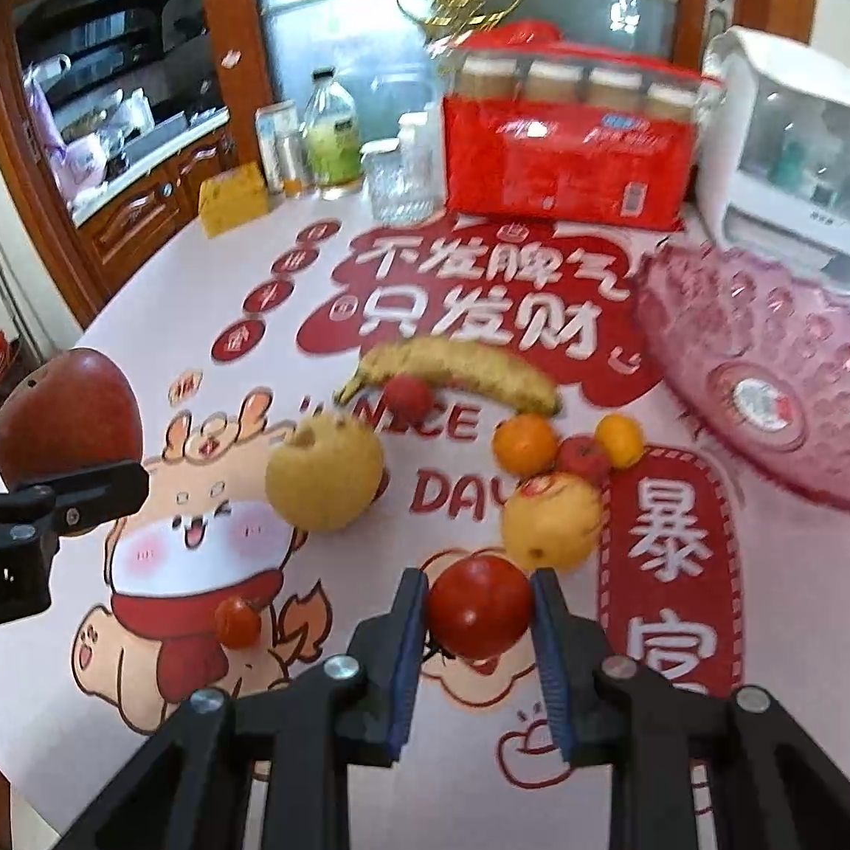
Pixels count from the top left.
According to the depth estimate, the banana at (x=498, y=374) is 298 millimetres from the camera.
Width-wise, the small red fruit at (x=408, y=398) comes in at 37 millimetres.
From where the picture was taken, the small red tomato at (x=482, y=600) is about 104 millimetres away.
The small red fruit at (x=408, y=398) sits 293 millimetres from the camera.
